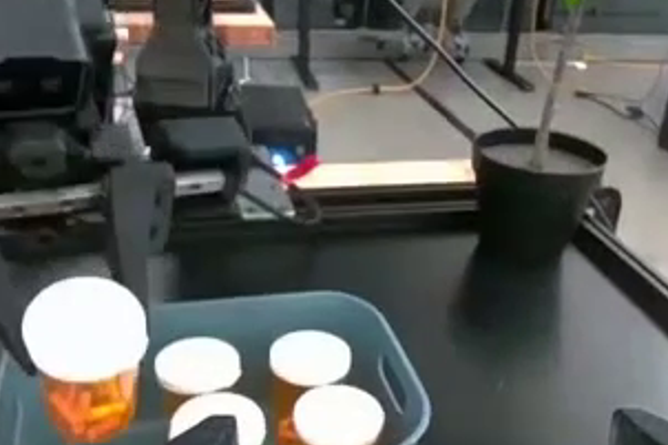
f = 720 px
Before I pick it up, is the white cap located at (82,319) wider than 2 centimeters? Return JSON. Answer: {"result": true}
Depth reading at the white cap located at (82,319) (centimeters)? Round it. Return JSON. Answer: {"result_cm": 27}
